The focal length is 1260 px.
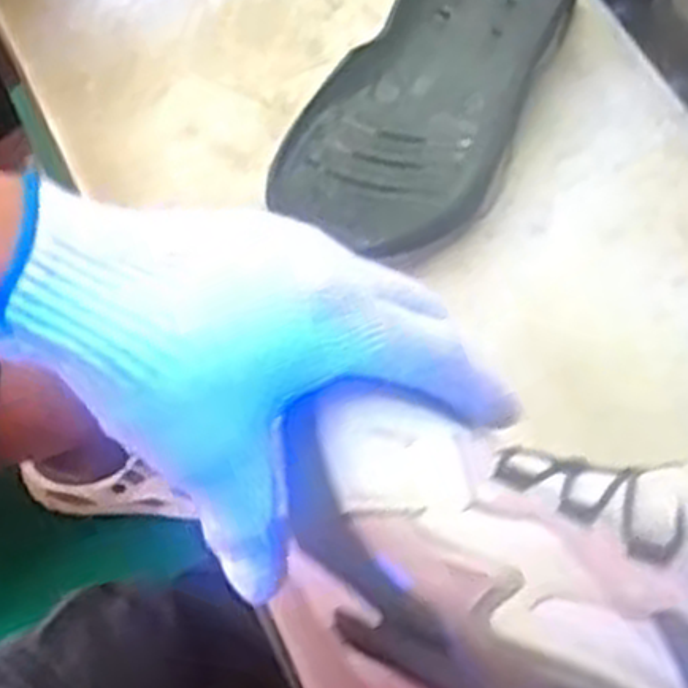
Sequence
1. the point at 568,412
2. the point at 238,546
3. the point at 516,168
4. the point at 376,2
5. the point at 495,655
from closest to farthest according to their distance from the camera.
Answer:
the point at 495,655
the point at 238,546
the point at 568,412
the point at 516,168
the point at 376,2

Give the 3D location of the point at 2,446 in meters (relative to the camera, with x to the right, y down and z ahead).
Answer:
(-0.179, 0.054, 0.660)

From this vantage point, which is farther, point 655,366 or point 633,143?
point 633,143

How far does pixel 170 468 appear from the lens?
1.392 ft

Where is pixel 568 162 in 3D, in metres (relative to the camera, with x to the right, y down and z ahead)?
(0.109, -0.088, 0.617)

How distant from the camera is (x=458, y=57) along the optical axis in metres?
0.64

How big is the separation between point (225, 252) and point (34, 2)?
32.0cm

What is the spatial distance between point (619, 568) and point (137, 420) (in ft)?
0.53

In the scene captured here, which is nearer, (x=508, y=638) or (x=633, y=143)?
(x=508, y=638)

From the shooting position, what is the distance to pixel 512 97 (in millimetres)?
632

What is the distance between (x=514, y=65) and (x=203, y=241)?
10.82 inches

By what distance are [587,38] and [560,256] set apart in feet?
0.47

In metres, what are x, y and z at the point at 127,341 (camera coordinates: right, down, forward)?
(-0.069, -0.001, 0.402)

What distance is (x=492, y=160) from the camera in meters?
0.61

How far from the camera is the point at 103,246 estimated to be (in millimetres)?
409

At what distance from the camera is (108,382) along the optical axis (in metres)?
0.41

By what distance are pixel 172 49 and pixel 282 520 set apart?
319 millimetres

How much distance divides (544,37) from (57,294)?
35.3 centimetres

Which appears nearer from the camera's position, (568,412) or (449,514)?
(449,514)

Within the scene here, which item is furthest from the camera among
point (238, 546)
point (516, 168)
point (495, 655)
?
point (516, 168)

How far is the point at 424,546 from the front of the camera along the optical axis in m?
0.41

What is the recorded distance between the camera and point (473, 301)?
56.9 centimetres

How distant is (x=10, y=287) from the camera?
38.8 cm
